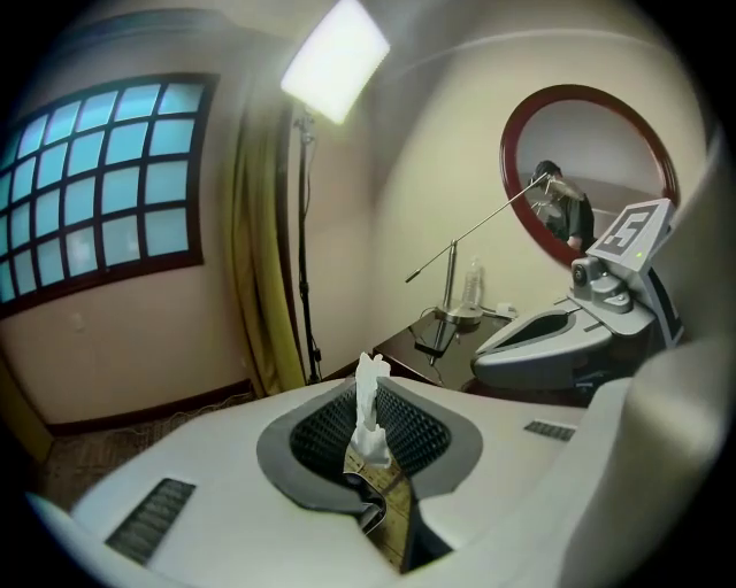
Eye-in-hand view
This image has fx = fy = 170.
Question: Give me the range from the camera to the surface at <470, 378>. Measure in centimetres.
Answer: Approx. 32.6 cm.

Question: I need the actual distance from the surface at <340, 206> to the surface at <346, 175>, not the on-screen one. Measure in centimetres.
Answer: Approx. 19.7 cm.

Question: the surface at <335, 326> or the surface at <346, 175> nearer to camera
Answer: The surface at <346, 175>.

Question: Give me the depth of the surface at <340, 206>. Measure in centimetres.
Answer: Approx. 94.1 cm.

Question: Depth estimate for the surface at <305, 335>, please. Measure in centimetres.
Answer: Approx. 93.6 cm.

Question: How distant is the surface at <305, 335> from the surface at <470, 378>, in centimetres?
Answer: Approx. 83.7 cm.

